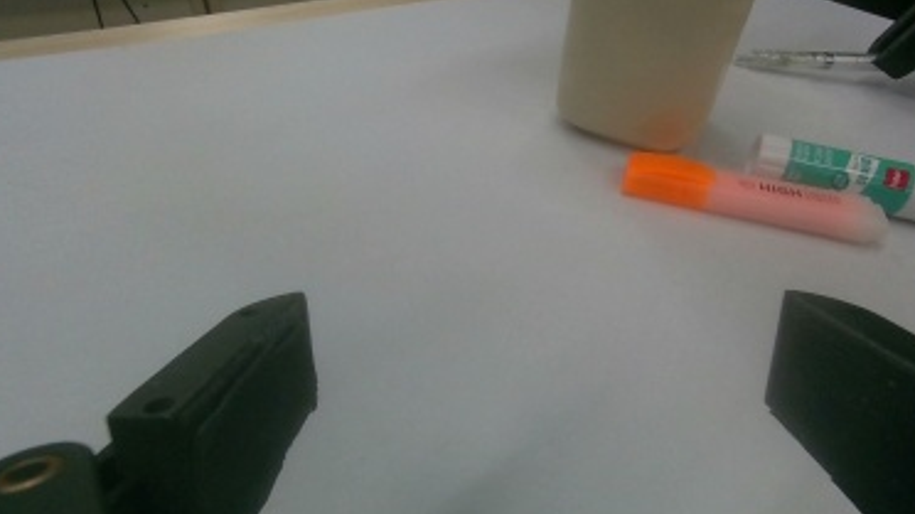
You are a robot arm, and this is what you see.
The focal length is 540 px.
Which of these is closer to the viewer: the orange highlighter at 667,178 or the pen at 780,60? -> The orange highlighter
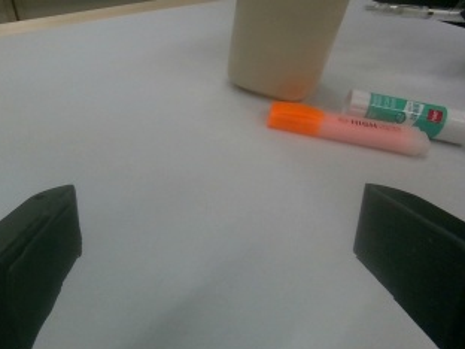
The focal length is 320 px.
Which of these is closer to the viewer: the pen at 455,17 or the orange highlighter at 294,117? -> The orange highlighter
